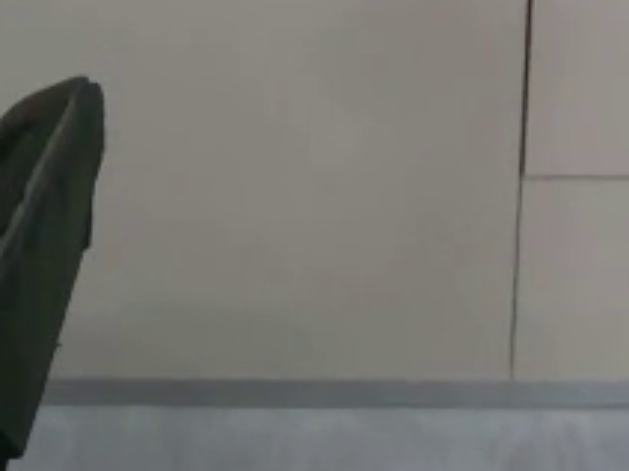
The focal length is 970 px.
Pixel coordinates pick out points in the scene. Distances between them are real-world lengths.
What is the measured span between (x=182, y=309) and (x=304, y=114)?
208 mm

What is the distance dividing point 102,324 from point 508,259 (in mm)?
300

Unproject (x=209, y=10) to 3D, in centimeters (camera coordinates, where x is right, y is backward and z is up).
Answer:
(-5.4, -50.7, 11.9)

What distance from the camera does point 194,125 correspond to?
22.34 inches

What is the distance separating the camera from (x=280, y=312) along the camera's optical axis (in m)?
0.685

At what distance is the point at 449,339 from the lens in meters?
0.686

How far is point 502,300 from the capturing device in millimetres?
650

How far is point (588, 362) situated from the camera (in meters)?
0.688

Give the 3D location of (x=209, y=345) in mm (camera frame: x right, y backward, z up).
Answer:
(-73, -726, -78)

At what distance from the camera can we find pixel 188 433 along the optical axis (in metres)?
0.813

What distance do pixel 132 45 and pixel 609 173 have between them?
0.282 meters

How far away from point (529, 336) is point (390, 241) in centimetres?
13.3

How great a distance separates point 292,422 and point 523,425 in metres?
0.184

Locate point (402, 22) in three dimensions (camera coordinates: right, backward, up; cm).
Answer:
(4.7, -49.8, 11.2)

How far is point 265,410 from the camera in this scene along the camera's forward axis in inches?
32.24

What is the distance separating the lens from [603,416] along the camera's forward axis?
76.1cm

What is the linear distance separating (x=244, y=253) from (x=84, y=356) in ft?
0.601

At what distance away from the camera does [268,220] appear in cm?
61.7
